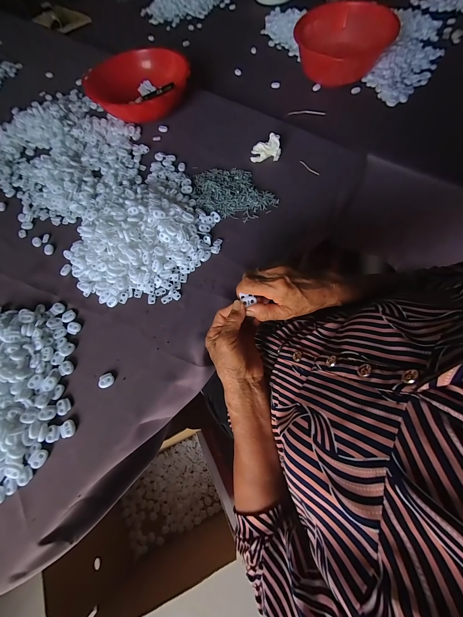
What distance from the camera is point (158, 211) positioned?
42.5cm

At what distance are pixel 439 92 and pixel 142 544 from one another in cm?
147.2

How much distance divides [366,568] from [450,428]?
91 mm

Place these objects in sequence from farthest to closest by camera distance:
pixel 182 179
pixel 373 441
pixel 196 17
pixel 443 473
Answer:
pixel 196 17 → pixel 182 179 → pixel 373 441 → pixel 443 473

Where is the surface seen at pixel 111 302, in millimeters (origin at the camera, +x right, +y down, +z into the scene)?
(-203, -10, 407)

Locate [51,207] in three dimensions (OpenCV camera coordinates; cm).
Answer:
(-37.8, -21.3, 50.4)

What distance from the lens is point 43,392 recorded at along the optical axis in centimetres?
35.0

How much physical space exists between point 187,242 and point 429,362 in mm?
373

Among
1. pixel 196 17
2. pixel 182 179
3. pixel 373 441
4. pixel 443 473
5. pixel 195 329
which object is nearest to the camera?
pixel 443 473

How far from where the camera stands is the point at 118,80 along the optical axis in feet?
2.013

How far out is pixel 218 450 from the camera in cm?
71.6

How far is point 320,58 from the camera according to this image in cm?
57.2

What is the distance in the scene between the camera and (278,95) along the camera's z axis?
2.254 feet

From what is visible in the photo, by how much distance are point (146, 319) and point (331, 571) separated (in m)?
0.353

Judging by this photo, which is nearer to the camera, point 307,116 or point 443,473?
point 443,473

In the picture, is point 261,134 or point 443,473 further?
point 261,134

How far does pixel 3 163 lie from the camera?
0.571 m

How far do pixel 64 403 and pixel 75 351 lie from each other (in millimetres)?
77

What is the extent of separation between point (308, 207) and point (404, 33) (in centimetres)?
67.9

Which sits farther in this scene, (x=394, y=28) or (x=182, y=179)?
(x=394, y=28)

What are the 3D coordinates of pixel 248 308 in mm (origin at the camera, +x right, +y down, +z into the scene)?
(22, 0, 307)

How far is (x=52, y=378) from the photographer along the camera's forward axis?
14.15 inches

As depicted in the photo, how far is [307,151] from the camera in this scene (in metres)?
0.522
